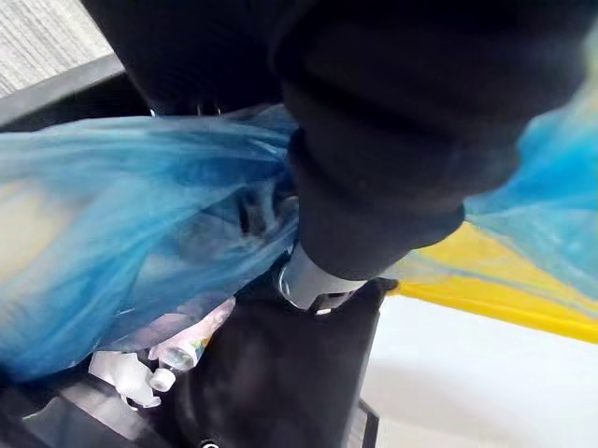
Depth check: which is nearer the camera, the spot at pixel <79, 223> or the spot at pixel <437, 155>?
The spot at pixel <437, 155>, it seems.
The spot at pixel <581, 223> and the spot at pixel <340, 200>: which of them is farther from the lens?
I think the spot at pixel <581, 223>.
If I'm looking through this camera, how far away is the spot at pixel <288, 21>?
That's 0.052 meters.
How far from the camera would you say the spot at pixel <378, 233> is?
Looks like 0.083 meters.
how far away is the spot at pixel <67, 146> from the spot at pixel <288, 21>
My estimate is 0.089 meters.
Please tell me the depth of the spot at pixel <67, 146> as seen from the camera.
It's 0.096 meters away.
